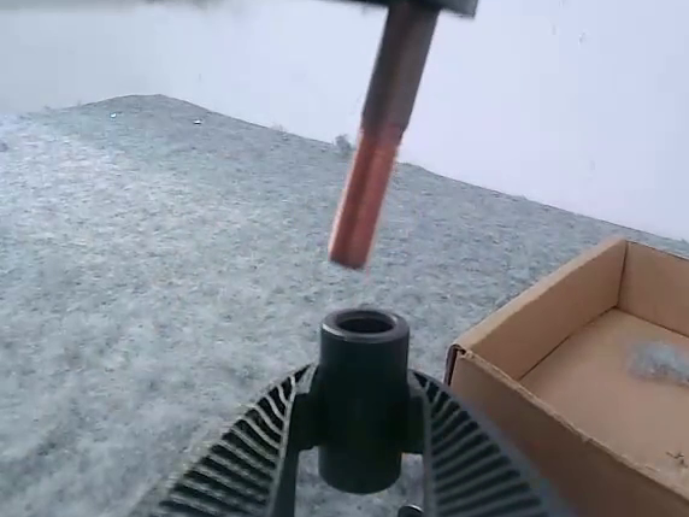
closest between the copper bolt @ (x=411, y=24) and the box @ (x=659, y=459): copper bolt
